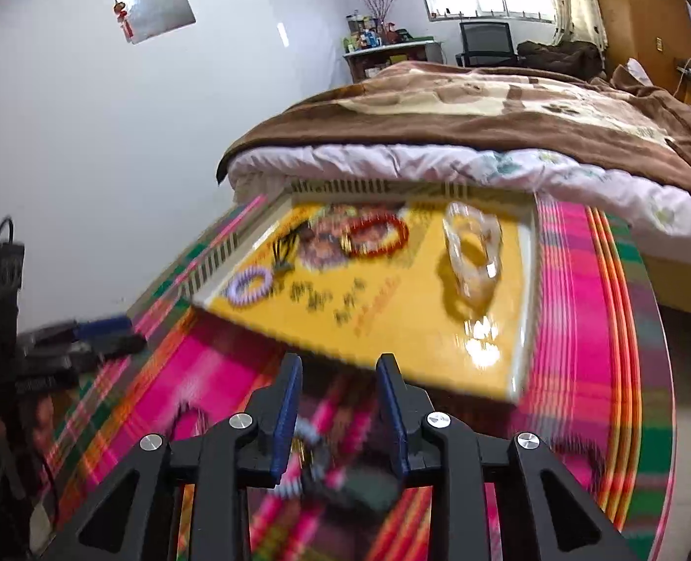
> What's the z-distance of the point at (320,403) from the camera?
0.204 m
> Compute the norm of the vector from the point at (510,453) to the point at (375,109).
0.969 m
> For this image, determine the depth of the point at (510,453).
0.064 m
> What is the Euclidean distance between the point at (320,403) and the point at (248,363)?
0.081 m
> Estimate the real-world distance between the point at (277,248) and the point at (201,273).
0.092 m
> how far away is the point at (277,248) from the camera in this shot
0.329 m
